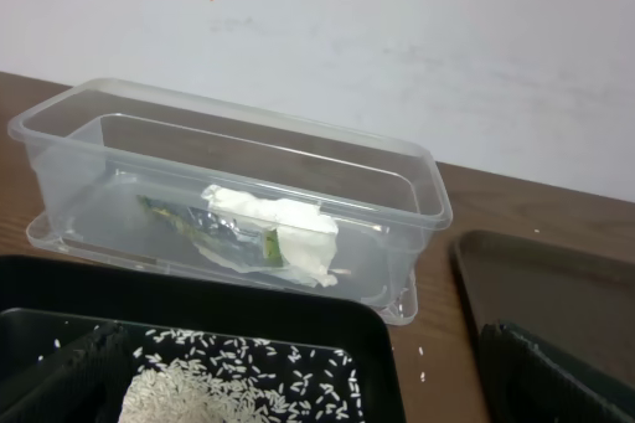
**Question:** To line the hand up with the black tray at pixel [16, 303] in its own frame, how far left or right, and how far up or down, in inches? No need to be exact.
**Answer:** You'd move 8in left and 4in down.

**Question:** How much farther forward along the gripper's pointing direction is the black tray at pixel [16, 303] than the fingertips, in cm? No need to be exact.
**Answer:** 14cm along the approach axis.

